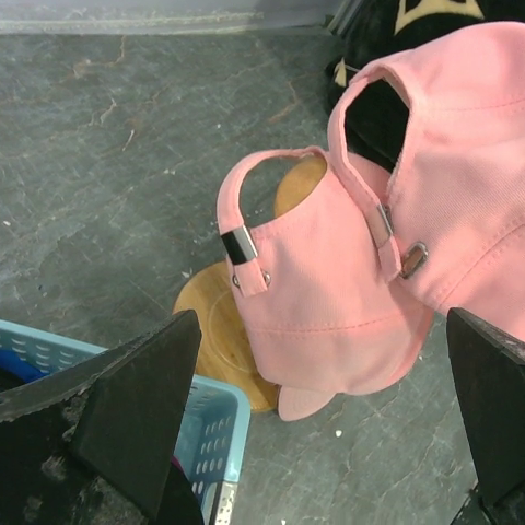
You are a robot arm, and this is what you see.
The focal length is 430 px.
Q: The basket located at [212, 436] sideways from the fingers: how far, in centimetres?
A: left: 8.8 centimeters
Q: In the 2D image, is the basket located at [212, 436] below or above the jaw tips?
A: below
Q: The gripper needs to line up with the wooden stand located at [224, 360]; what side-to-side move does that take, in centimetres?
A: left: 9.0 centimeters
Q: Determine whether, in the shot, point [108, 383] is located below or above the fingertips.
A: below
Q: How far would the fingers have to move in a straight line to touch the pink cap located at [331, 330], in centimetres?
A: 10.3 centimeters
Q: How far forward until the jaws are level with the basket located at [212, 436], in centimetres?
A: 2.9 centimeters
